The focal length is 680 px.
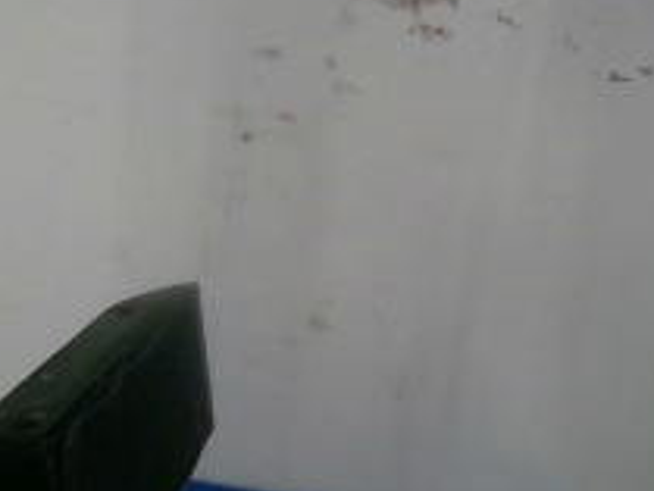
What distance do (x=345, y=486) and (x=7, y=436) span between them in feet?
0.752

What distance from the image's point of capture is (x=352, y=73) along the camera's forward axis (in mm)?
253

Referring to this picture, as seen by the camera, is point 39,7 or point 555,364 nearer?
point 555,364

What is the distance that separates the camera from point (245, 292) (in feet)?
0.897

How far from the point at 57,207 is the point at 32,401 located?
0.229m

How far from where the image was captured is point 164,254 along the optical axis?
10.97 inches

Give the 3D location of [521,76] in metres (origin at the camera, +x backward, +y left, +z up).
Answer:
(-0.240, -0.070, 0.061)

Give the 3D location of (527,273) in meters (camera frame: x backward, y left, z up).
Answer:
(-0.249, -0.075, -0.011)

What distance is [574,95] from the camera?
0.237 meters

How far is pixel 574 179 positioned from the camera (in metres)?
0.241

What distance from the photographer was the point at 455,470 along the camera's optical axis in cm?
26.6

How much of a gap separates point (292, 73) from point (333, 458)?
0.500ft

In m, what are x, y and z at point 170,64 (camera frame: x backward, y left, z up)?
(-0.267, 0.058, 0.068)

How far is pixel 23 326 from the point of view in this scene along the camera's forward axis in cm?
29.7

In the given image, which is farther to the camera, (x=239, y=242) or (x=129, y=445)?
(x=239, y=242)

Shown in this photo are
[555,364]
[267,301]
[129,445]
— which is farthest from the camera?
[267,301]

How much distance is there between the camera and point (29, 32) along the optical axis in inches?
10.92

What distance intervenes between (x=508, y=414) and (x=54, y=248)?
0.193 meters

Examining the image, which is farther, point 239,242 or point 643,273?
point 239,242

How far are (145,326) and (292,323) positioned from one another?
0.185 meters

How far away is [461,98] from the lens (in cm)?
24.5

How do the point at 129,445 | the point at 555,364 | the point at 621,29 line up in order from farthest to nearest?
the point at 555,364 > the point at 621,29 > the point at 129,445

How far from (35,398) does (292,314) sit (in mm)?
199
